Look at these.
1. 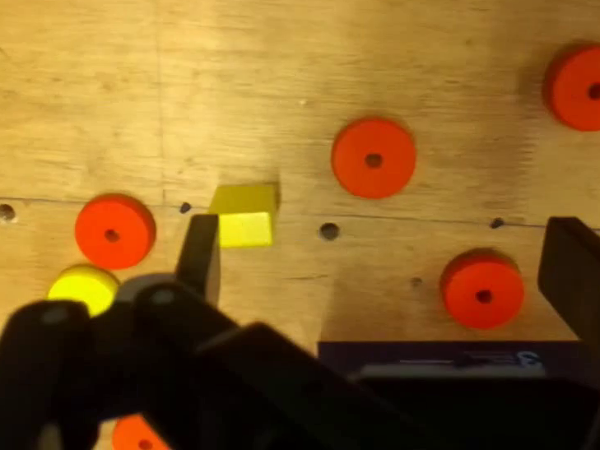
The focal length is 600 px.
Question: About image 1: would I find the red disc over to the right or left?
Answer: left

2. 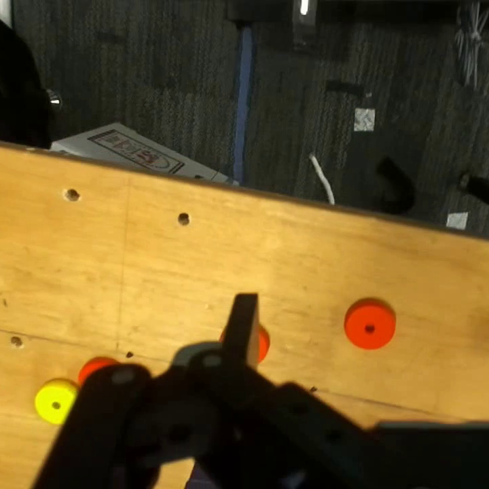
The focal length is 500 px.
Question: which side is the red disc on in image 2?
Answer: right

